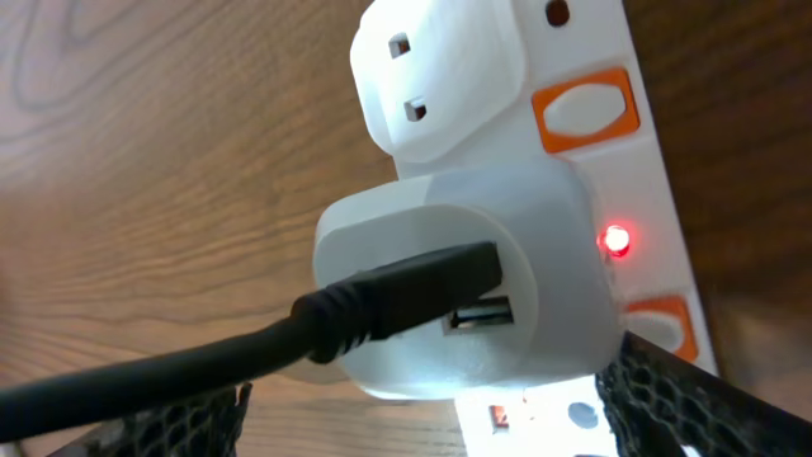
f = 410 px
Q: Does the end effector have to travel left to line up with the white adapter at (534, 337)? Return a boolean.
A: False
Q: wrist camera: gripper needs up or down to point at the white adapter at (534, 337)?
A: Up
